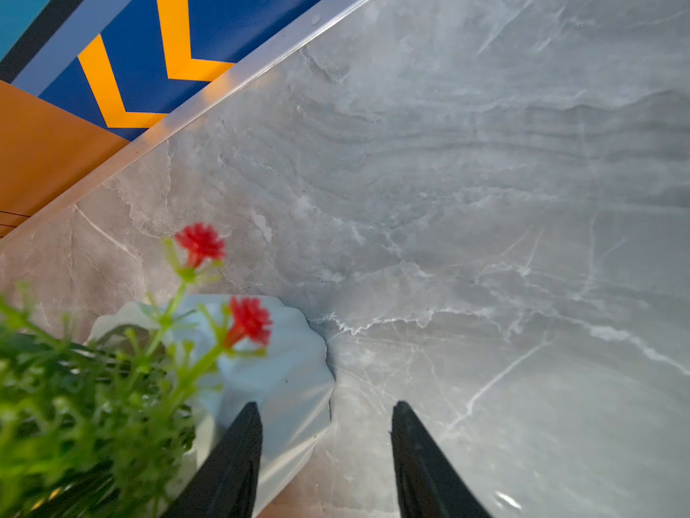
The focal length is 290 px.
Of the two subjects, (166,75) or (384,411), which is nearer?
(384,411)

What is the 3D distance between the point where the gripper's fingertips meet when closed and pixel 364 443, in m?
0.064

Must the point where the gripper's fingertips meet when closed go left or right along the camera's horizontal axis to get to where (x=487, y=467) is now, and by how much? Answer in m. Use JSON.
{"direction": "right", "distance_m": 0.065}

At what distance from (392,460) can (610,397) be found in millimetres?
90

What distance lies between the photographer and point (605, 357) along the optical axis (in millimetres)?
118

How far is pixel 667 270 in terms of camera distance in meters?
0.114

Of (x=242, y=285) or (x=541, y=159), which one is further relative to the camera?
(x=242, y=285)

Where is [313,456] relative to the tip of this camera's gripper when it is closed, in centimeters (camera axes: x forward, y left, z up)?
(5.9, 1.1, -4.9)

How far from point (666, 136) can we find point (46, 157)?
454 millimetres

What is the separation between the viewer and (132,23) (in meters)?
0.190

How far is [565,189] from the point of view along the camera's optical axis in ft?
0.420

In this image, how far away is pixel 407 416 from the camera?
87mm

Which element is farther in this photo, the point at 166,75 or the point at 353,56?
the point at 166,75

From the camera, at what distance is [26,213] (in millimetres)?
338

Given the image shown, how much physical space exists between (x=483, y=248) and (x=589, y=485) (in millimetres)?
90

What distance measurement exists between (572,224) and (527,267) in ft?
0.077

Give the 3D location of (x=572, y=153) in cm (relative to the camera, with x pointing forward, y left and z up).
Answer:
(12.8, -9.5, 4.2)

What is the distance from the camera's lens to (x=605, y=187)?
12.3 cm

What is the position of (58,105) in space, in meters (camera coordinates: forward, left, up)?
(0.227, 0.243, 0.121)

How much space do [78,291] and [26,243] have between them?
0.127 m

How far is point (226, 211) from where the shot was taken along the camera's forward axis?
0.644ft

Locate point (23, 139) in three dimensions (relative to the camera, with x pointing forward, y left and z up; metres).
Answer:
(0.247, 0.300, 0.103)

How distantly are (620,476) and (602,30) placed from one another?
16.5cm

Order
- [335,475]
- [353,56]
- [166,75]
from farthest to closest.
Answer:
[166,75]
[353,56]
[335,475]

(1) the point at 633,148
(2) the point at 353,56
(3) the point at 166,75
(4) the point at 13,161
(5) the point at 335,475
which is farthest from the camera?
(4) the point at 13,161

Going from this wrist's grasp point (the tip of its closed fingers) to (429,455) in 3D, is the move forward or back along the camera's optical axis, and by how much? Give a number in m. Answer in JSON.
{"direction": "back", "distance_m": 0.023}

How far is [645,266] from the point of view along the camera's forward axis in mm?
117
